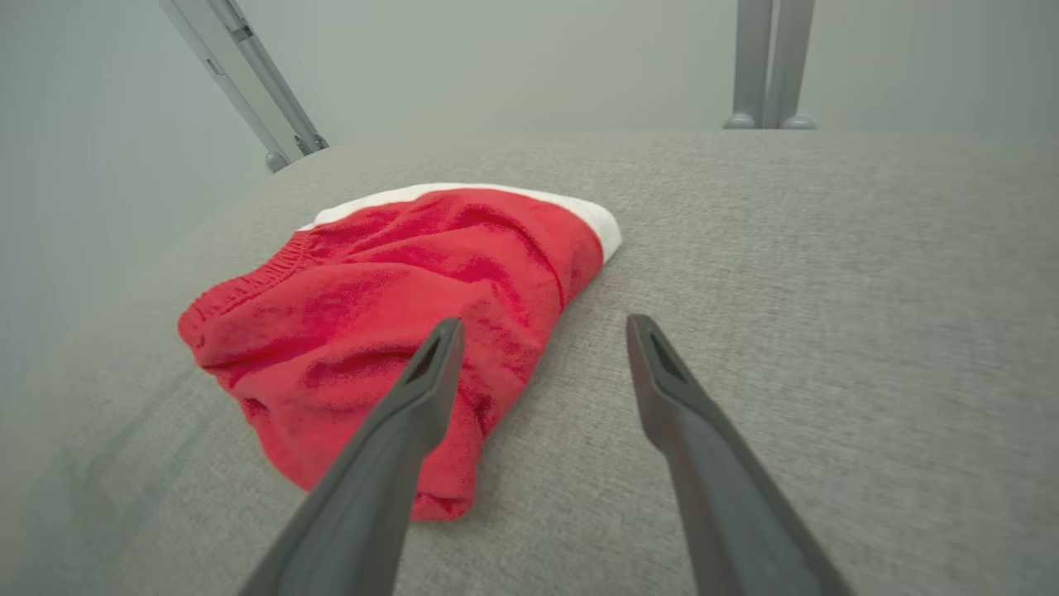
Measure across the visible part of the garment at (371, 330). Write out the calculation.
Physical size: about 13.5 cm
Edge pixels: (288, 476), (454, 185)
Apparent size = sqrt((454 - 288)^2 + (476 - 185)^2) = 335 px
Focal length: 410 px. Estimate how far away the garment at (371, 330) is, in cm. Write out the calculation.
Distance from the camera = focal length * physical size / apparent size = 410 * 13.5 / 335 = 16.5 cm
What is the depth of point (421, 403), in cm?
8.1
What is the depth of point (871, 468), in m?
0.113
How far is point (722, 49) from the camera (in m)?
0.484
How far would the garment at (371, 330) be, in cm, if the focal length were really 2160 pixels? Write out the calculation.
Distance from the camera = focal length * physical size / apparent size = 2160 * 13.5 / 335 = 87.0 cm
